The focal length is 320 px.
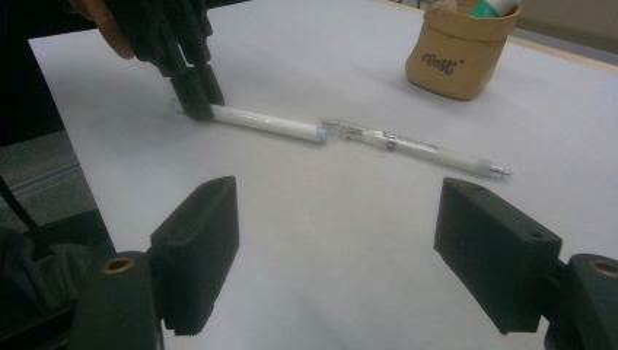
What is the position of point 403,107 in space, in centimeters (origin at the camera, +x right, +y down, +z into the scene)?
(9.0, -6.5, 30.3)

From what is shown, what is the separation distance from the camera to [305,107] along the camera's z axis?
0.985ft

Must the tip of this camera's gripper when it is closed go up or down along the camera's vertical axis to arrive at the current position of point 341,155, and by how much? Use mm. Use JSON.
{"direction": "up", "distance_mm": 22}

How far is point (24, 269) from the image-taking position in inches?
10.48

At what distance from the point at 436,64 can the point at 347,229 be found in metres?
0.199

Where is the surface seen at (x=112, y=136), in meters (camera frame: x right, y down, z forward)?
(-0.163, -0.032, 0.262)

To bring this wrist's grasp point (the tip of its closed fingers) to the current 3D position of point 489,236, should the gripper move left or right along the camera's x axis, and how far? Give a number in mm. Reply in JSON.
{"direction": "right", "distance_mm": 36}

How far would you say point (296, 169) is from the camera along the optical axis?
23.5cm

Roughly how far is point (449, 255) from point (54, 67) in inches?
17.13

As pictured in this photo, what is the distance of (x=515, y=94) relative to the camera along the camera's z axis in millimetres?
325

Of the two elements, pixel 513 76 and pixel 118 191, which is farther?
pixel 513 76

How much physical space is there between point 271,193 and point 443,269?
0.381ft

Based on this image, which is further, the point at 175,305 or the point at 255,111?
the point at 255,111

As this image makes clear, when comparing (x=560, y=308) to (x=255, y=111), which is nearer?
(x=560, y=308)

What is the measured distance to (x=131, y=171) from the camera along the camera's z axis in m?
0.231

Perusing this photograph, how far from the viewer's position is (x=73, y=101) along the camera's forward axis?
0.300 meters

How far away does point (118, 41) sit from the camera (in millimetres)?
224

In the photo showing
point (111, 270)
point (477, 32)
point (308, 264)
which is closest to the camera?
point (111, 270)

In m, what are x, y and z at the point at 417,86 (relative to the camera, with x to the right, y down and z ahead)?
(0.115, -0.093, 0.333)

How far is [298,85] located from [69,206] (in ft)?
3.108

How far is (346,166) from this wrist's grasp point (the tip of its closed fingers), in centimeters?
12.9

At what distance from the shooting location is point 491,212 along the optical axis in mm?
78

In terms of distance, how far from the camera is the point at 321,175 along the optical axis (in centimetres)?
23.1

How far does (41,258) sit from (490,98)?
448 millimetres

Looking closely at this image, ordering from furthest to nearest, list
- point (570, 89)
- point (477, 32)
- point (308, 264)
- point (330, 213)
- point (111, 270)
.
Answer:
point (570, 89) > point (477, 32) > point (330, 213) > point (308, 264) > point (111, 270)

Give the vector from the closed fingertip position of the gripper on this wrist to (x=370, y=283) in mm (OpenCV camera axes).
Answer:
(25, 52, 57)

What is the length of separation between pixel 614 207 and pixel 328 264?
199mm
